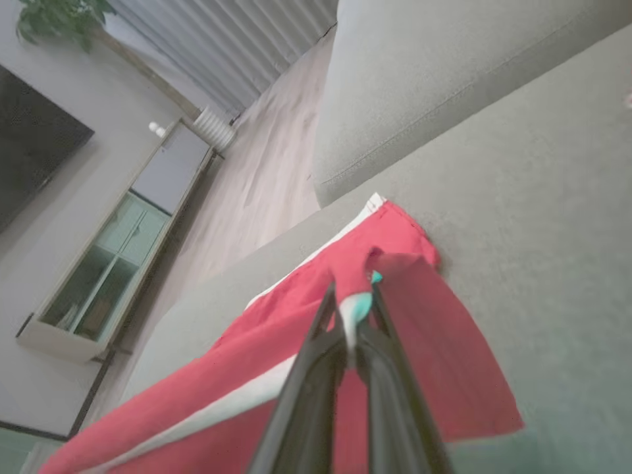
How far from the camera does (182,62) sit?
372.9 cm

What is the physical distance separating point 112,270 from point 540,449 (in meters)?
2.397

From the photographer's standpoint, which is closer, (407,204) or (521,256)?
(521,256)

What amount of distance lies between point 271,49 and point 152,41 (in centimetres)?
124.0

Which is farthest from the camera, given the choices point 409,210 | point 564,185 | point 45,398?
point 45,398

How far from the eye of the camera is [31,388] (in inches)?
70.90

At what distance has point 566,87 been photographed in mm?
258

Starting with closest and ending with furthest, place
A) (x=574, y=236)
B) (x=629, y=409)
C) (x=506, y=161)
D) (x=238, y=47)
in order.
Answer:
(x=629, y=409), (x=574, y=236), (x=506, y=161), (x=238, y=47)

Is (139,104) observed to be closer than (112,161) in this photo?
No

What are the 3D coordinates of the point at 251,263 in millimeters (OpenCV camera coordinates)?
(-97, 41, 506)

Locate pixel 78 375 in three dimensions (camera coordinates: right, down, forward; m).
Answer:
(-1.416, 0.829, 1.972)

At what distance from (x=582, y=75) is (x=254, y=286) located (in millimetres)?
409

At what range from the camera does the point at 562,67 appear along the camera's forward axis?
0.930 feet

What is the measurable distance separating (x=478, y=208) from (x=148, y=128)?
3.424 metres

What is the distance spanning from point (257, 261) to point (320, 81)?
2.181m

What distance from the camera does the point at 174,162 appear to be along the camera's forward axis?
273.4cm

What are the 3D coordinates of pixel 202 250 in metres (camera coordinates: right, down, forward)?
(-0.696, 0.088, 2.076)

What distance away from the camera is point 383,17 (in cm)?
77.9

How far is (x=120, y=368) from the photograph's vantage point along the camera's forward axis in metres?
1.911

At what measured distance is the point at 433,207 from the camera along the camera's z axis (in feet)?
0.908

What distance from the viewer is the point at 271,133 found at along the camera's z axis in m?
2.512

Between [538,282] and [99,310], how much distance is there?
2351 millimetres
